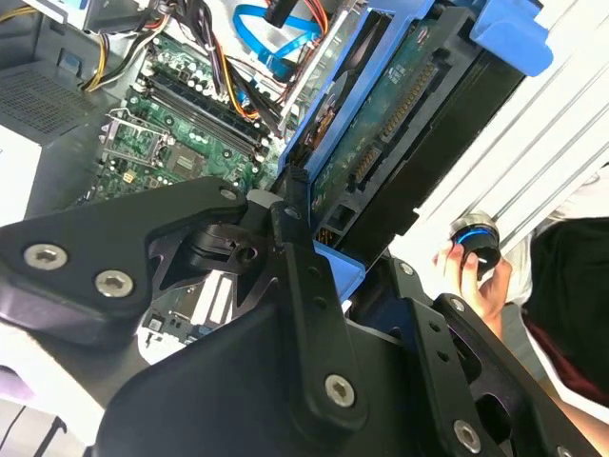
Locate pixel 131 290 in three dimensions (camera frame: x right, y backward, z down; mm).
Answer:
(-30, -67, 11)

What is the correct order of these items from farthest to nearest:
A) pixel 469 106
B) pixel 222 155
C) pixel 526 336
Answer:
pixel 526 336 > pixel 222 155 > pixel 469 106

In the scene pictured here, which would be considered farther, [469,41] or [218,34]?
[218,34]

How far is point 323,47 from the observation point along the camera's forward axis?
27.0 centimetres

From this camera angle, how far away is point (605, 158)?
46.1 centimetres

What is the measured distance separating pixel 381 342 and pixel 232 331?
1.43 inches

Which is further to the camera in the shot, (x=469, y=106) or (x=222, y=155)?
(x=222, y=155)

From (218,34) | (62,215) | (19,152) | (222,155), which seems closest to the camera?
(62,215)

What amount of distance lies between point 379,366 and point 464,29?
82 millimetres

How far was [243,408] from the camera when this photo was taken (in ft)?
0.201

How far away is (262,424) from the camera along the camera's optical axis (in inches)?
2.38

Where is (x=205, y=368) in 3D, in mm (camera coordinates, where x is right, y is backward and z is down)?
(-17, -64, 24)

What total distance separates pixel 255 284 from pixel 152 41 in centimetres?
38.0

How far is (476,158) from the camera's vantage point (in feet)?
1.533

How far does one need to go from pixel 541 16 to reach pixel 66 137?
484mm

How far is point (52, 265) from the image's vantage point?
64mm

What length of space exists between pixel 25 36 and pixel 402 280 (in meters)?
0.469

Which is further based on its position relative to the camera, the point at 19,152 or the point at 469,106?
the point at 19,152

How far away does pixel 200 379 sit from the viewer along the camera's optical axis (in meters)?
0.062

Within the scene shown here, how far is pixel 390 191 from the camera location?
0.110m

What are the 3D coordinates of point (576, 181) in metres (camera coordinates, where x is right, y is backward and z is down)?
(0.350, -0.478, -0.058)

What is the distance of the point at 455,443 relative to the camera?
6.5 centimetres

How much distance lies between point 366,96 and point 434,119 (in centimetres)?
3.7
